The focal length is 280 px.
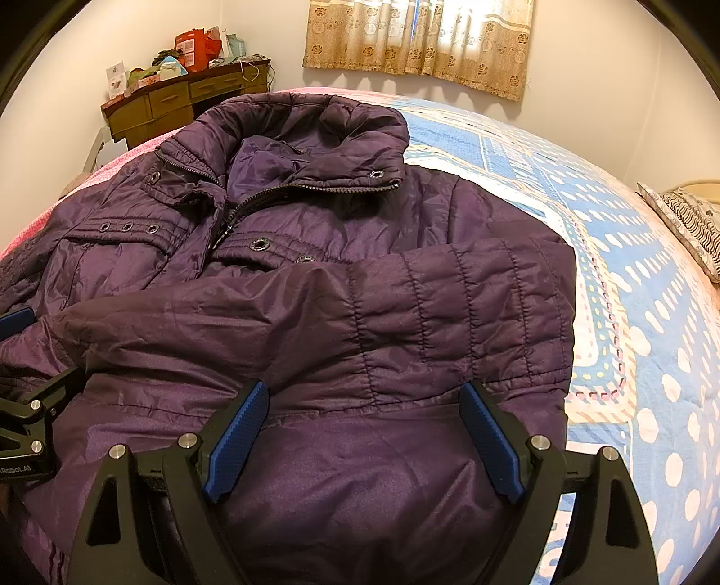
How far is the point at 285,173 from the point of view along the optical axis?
189 mm

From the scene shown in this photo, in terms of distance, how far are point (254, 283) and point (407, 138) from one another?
151mm

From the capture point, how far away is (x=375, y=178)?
144 mm

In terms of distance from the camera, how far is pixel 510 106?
117.4cm

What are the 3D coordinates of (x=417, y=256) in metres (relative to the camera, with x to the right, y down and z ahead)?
(0.020, -0.019, 0.097)

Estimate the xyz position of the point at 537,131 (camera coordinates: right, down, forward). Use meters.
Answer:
(1.092, -1.113, 1.209)

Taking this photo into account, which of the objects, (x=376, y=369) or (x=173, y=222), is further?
(x=173, y=222)

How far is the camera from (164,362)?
9.0 cm

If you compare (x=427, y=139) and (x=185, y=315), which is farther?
(x=427, y=139)

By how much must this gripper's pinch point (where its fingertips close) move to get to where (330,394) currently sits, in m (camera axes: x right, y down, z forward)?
(-0.013, -0.005, -0.031)

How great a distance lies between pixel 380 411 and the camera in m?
0.099

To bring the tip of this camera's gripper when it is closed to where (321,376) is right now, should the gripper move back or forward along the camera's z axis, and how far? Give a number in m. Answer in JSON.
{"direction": "back", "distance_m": 0.031}

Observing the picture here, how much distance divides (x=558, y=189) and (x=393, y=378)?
1.364ft

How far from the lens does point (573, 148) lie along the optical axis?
1.161 m

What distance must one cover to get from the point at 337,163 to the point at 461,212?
0.264 feet

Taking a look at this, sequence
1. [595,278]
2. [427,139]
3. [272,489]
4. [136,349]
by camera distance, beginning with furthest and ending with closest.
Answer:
[427,139]
[595,278]
[136,349]
[272,489]

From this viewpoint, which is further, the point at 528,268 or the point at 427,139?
the point at 427,139

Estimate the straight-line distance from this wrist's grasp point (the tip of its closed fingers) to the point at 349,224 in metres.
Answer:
0.083

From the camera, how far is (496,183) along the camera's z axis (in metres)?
0.270

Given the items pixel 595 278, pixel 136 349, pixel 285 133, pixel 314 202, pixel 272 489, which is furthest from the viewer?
pixel 285 133

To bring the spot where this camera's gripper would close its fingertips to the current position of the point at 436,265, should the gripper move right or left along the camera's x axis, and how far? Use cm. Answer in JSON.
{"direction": "right", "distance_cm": 2.5}

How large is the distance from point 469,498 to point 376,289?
0.242 feet

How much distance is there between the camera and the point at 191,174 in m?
0.164

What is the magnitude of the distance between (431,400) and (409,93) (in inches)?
74.76

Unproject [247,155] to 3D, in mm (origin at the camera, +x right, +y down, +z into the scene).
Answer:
(-95, -127, 189)

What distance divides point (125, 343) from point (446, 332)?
5.19 inches

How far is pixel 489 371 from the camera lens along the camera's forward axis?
0.100 meters
